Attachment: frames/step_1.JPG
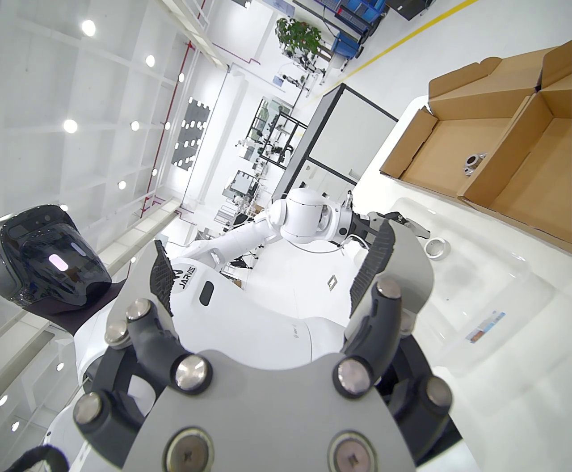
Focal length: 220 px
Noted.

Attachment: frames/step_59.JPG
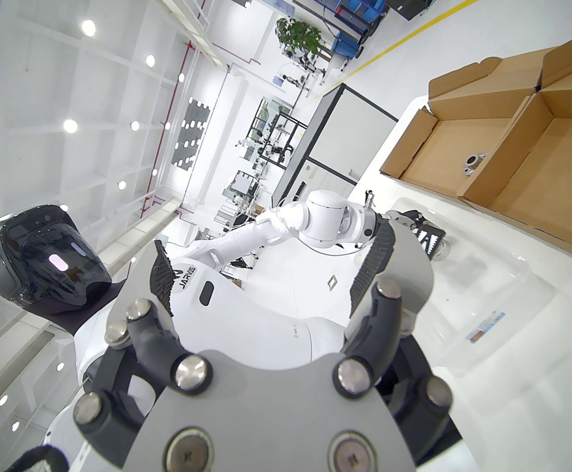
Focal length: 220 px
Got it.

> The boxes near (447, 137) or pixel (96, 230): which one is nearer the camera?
the boxes near (447, 137)
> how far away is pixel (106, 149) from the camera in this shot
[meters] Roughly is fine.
3.9 m
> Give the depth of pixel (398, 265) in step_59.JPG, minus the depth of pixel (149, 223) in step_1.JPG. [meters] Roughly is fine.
-5.6 m
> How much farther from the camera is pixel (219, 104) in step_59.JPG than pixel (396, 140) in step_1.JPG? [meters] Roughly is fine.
4.7 m
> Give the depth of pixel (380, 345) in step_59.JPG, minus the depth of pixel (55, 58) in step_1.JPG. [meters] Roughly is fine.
-2.4 m
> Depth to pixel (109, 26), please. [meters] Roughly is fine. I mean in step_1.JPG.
2.9 m
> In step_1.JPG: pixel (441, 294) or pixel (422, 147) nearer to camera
pixel (441, 294)
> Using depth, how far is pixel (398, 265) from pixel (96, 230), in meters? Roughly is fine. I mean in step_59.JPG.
5.8 m
